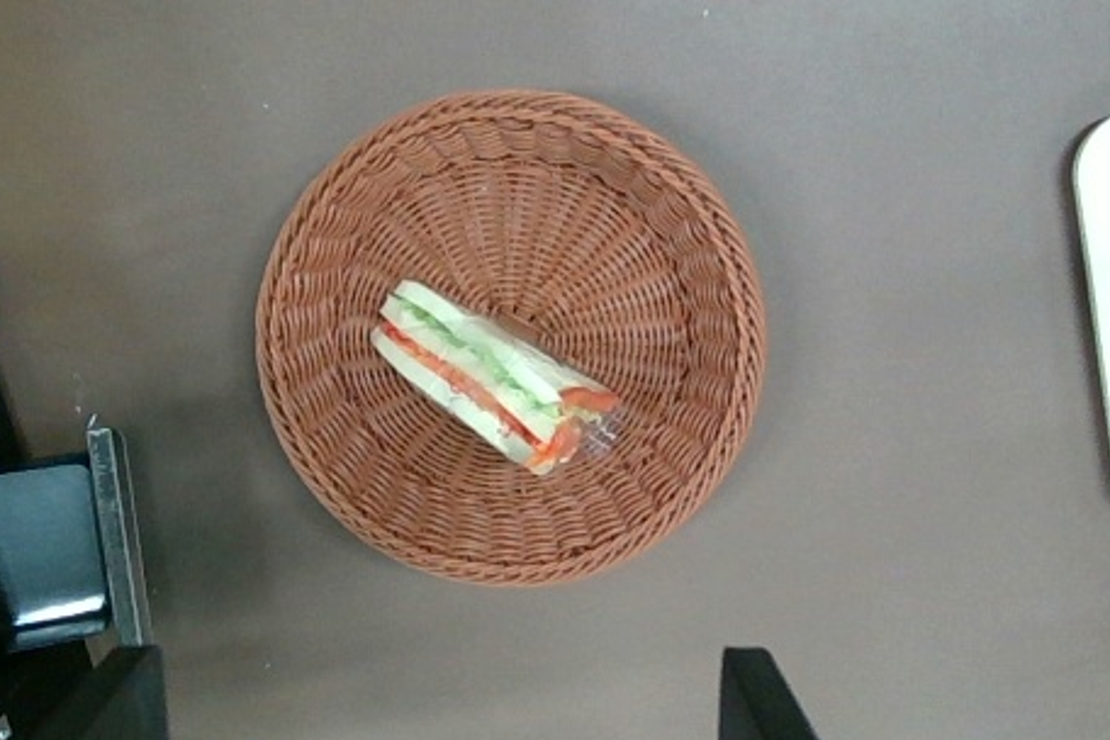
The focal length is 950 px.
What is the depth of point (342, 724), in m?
0.67
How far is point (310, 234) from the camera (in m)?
0.54
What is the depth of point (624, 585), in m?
0.64
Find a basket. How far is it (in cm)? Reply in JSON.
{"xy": [675, 227], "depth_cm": 54.6}
